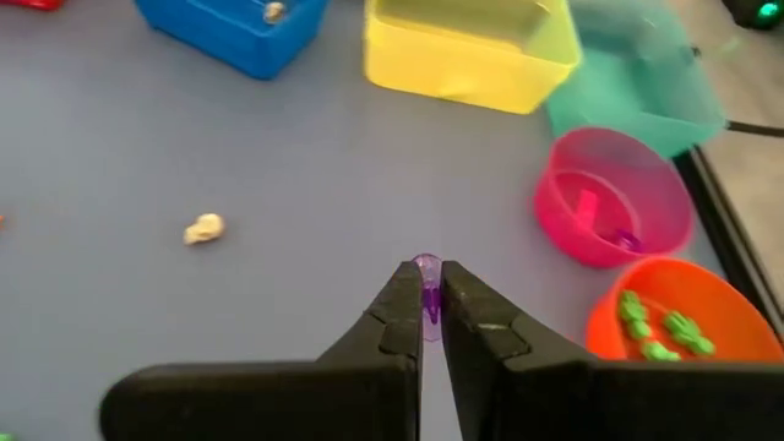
For the pink bowl at pixel 614,210 and the orange bowl at pixel 674,286, whose distance to the camera is larger? Return JSON. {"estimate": "pink bowl"}
Quick check: width of the pink bowl at pixel 614,210? (Unit: cm) Roughly is fine. Return JSON. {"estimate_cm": 11}
Let me check the distance from the orange bowl at pixel 674,286 to the pink bowl at pixel 614,210. (Unit: cm) Roughly is fine. Return JSON. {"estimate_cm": 8}
